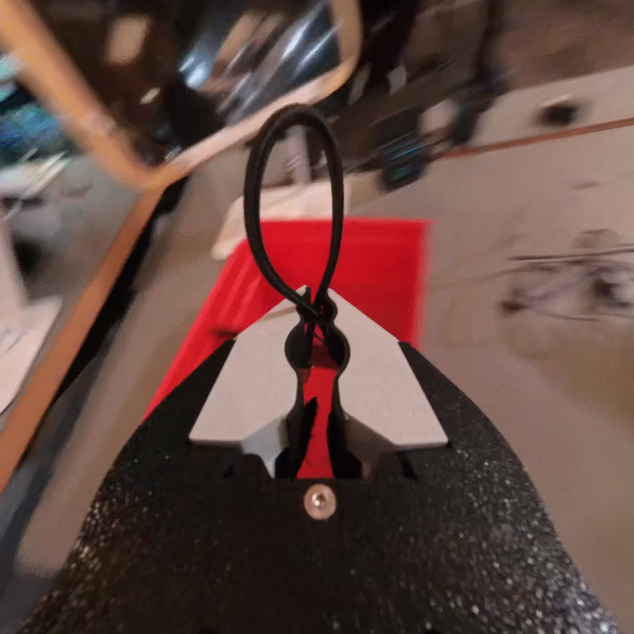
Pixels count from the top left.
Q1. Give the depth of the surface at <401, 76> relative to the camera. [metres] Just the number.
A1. 1.915

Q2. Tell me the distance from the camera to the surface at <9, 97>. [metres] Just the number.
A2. 1.534

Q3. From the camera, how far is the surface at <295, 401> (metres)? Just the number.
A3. 0.073

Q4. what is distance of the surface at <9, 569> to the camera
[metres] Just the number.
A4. 0.286

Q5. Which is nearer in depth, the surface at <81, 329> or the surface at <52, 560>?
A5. surface at <52, 560>

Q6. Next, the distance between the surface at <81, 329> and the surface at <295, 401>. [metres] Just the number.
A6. 0.448

